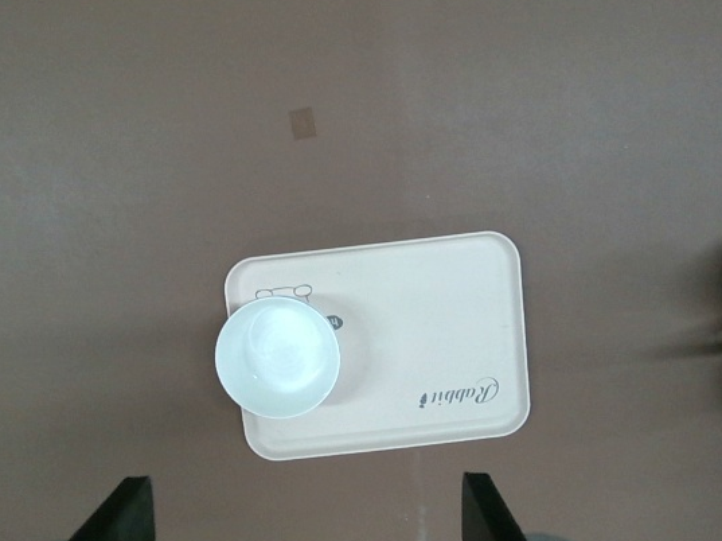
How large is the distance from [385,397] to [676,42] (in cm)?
46.5

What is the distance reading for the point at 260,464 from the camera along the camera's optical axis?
1.827 feet

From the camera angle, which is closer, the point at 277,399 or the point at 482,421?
the point at 277,399

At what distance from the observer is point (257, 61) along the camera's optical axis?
20.55 inches

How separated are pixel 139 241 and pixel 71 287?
8.8 cm

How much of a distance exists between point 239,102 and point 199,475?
398 millimetres

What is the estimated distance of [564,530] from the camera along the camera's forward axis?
1.884 ft

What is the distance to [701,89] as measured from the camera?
0.540m

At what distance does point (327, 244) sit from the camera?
0.540 meters

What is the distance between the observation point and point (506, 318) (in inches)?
21.68

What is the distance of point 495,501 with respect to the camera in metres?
0.130

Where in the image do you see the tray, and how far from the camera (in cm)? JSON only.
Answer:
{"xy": [475, 335], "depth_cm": 55.2}

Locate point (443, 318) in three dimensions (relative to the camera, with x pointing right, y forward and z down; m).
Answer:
(0.086, 0.549, 0.050)

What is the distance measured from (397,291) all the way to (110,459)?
36.1 cm

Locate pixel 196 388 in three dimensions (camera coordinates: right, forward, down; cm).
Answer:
(-17.6, 54.8, 12.6)

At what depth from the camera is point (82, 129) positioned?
1.711 ft

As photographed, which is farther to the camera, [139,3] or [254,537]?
[254,537]
